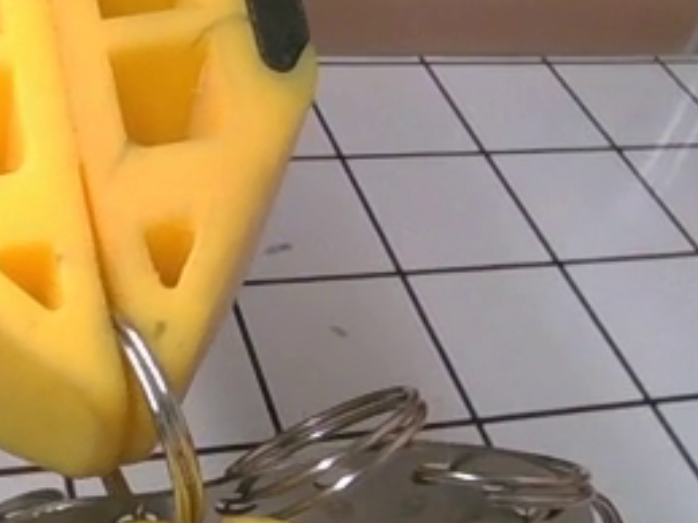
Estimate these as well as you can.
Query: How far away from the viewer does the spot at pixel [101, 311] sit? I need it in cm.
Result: 8.6
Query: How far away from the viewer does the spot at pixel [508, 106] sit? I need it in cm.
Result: 75.0
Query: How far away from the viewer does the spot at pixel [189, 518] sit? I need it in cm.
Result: 9.1
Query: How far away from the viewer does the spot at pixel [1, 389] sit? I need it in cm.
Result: 8.9
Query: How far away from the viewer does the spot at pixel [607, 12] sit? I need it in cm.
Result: 89.6
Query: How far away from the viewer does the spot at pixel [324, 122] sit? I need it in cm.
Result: 68.5
